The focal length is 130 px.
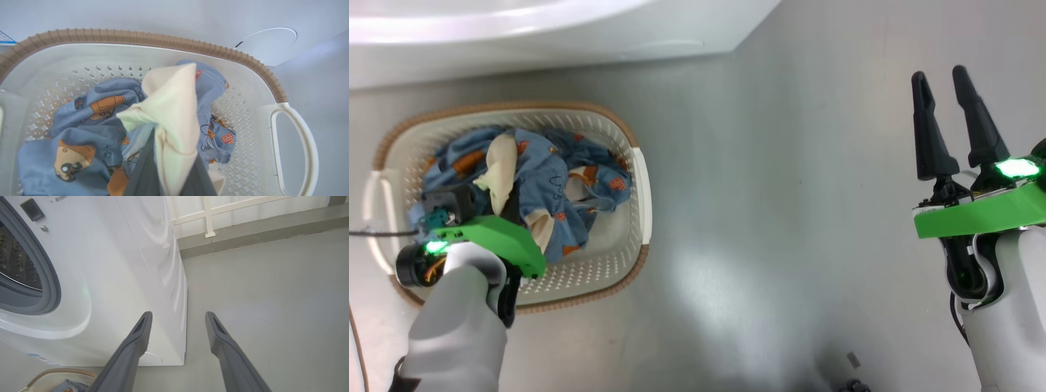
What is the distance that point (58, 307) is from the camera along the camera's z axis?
27.8 cm

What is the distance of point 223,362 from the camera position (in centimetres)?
7.2

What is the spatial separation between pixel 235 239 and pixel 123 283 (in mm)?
841

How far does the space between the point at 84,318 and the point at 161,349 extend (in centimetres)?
18.2

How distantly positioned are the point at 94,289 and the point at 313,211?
50.16 inches

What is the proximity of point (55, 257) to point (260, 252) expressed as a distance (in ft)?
2.881

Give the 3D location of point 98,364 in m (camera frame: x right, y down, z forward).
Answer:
(-0.244, 0.230, 0.421)

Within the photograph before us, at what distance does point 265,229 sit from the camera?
0.787 meters

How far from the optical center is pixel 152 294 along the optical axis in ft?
0.746

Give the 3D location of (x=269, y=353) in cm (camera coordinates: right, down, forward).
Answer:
(26.1, 16.8, 36.1)

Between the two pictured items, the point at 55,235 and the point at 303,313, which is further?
the point at 303,313

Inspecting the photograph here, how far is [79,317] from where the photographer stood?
0.288m

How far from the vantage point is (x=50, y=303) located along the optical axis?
0.267 metres

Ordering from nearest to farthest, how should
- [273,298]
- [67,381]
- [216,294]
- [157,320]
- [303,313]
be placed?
1. [157,320]
2. [67,381]
3. [303,313]
4. [273,298]
5. [216,294]

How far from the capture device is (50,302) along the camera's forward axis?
26.3cm

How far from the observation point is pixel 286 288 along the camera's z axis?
0.512 meters

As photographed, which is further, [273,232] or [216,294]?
[273,232]

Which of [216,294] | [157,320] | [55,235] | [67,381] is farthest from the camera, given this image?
[216,294]

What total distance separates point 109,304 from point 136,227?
0.428 feet

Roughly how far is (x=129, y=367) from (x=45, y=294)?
296 millimetres

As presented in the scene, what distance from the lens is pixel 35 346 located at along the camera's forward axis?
385 mm

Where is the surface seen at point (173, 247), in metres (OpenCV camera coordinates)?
(-0.002, -0.153, 0.453)

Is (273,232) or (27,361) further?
(273,232)
